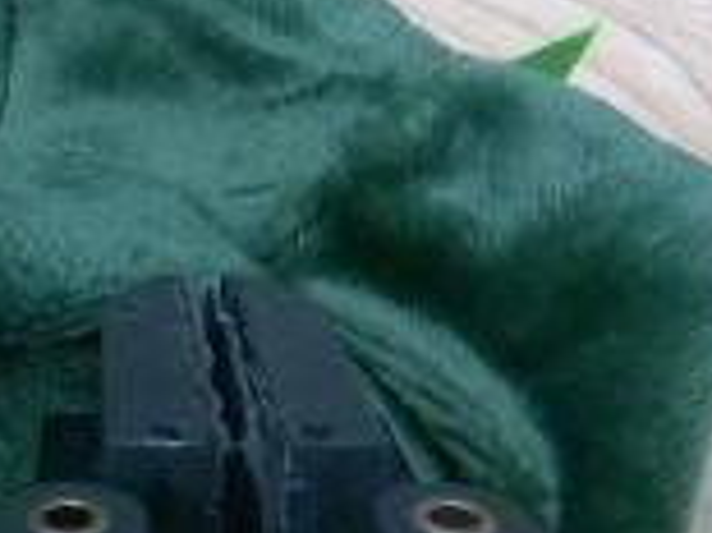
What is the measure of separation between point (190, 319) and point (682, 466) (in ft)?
0.173

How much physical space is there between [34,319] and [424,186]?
5.3 centimetres

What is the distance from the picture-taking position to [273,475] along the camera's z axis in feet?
0.255

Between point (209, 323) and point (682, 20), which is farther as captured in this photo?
point (682, 20)

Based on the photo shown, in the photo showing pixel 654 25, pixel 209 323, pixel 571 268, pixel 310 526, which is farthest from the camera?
pixel 654 25

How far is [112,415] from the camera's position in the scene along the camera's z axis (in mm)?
77

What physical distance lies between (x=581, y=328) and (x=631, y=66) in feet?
0.409

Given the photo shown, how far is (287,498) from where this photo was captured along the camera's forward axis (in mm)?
75

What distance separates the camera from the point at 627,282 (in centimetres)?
11.8

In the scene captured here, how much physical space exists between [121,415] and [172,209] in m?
0.055

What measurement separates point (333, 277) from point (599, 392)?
0.118ft

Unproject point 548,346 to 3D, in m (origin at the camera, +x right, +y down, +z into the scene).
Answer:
(0.021, 0.009, 0.121)

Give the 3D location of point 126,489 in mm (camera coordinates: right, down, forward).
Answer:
(-17, 17, 74)

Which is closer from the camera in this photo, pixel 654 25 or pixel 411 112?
pixel 411 112

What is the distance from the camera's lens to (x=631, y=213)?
12.1 cm

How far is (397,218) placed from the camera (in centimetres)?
12.9

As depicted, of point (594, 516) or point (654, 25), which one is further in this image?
point (654, 25)

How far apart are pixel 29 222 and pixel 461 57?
0.069 m

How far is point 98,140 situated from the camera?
15.9cm

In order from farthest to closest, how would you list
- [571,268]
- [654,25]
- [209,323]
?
[654,25] → [571,268] → [209,323]

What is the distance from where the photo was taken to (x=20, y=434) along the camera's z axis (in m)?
0.105

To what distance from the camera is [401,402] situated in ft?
0.372

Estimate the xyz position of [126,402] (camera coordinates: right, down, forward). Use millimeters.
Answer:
(-19, 11, 79)
